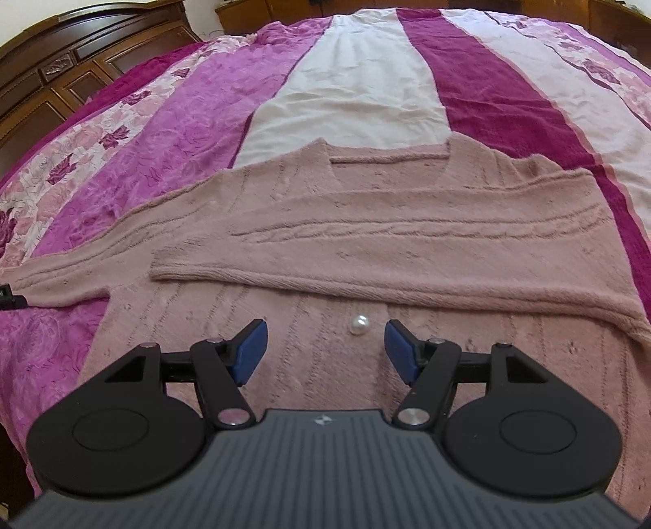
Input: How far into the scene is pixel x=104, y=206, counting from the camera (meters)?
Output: About 0.402 m from the camera.
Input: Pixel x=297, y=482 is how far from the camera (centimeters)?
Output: Estimated at 3.9 cm.
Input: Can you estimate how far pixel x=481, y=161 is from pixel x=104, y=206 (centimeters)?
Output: Roughly 54.2 cm in a straight line.
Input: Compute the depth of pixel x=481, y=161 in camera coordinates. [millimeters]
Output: Approximately 274 mm.
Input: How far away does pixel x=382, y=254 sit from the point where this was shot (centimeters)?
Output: 22.2 cm or so.
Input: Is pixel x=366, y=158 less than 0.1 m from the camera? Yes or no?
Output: No.
